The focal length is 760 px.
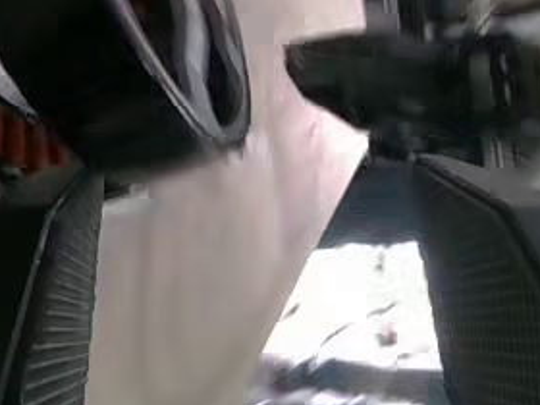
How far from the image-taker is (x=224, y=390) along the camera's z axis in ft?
0.903

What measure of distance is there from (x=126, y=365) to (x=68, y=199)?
123 millimetres

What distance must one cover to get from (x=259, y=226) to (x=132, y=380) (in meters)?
0.134

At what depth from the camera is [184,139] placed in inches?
3.92

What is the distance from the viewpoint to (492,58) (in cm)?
25.0

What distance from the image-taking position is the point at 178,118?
9.7 centimetres

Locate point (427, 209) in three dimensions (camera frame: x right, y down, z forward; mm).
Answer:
(20, 1, 102)

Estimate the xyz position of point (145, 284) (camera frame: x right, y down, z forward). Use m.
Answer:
(-0.036, 0.023, 0.218)

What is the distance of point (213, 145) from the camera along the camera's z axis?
0.353 feet

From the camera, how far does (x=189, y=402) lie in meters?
0.246

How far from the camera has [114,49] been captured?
0.088 meters

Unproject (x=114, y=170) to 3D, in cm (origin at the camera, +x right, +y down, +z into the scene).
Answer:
(-2.1, -0.4, 10.2)

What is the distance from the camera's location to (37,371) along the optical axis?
6.6cm

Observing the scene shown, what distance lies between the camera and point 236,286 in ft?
0.968
